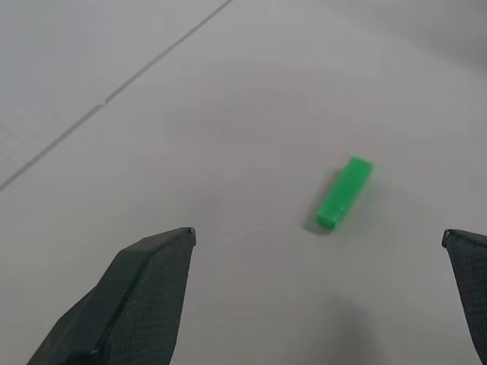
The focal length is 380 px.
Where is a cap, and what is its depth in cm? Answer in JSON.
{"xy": [342, 193], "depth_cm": 15.3}
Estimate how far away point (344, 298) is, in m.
0.14
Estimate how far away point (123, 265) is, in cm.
7.1
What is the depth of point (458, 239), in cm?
9.6
